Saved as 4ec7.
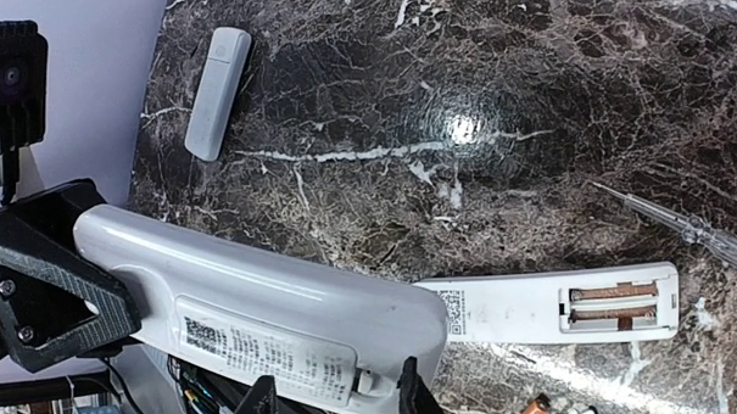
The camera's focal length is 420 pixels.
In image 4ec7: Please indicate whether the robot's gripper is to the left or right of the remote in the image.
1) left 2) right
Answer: 2
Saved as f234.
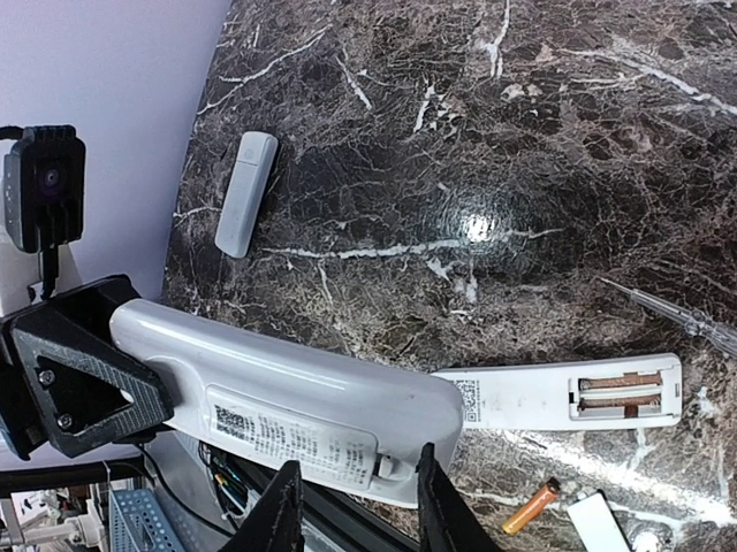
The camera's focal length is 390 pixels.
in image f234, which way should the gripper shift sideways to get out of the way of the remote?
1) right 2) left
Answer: 1
